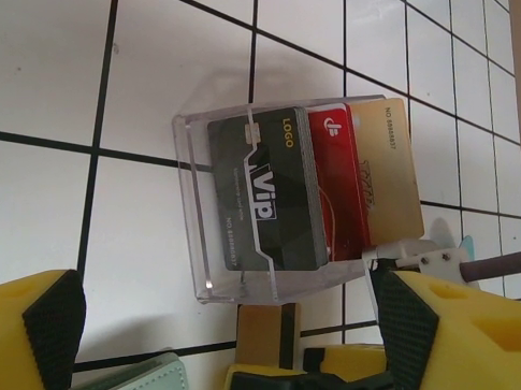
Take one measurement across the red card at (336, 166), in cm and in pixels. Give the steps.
True span ≈ 8.6 cm
Edge pixels: (328, 108), (351, 259)
Apparent span = √((351 - 328)² + (259 - 108)²) = 153 px
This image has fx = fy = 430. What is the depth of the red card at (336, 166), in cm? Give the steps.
Depth = focal length · true span / apparent span = 430 · 8.6 / 153 = 24.2 cm
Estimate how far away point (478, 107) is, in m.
0.511
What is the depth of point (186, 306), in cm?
23.2
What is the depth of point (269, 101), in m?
0.291
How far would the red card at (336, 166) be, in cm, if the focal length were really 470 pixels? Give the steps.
Depth = focal length · true span / apparent span = 470 · 8.6 / 153 = 26.4 cm
